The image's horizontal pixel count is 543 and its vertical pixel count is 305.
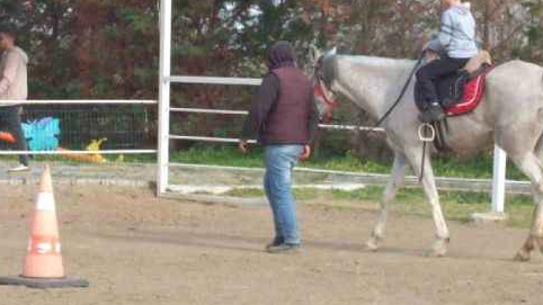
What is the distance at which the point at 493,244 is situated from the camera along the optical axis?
12856mm

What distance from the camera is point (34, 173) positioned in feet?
53.6

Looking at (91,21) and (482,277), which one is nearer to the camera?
(482,277)

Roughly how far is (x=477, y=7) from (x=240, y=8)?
4541 mm

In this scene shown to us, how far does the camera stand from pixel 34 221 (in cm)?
931

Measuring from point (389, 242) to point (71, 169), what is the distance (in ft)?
18.9

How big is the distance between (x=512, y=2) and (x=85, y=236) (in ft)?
32.1

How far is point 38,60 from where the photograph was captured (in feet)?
80.9

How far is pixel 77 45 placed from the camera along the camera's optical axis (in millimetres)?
24195

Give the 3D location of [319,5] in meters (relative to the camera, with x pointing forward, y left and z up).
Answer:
(21.17, -0.71, 2.21)

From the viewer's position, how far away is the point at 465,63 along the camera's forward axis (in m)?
11.7

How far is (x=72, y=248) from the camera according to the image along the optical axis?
11705 mm

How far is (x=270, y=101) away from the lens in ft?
38.0

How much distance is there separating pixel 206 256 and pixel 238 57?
1201 cm

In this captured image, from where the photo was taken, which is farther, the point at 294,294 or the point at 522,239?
the point at 522,239

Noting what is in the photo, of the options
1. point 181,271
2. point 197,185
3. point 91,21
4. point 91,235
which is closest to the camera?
point 181,271

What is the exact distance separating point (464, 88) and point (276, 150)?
5.40 ft

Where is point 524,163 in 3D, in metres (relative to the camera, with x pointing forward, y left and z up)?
(11.71, -2.09, -0.09)

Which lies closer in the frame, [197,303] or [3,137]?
[197,303]

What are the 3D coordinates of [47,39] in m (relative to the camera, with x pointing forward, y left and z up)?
(24.88, 3.90, 1.97)

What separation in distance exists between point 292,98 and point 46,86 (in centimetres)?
1355

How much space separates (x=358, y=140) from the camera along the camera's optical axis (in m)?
20.8

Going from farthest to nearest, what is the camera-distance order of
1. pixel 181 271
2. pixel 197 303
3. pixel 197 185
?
pixel 197 185 > pixel 181 271 > pixel 197 303
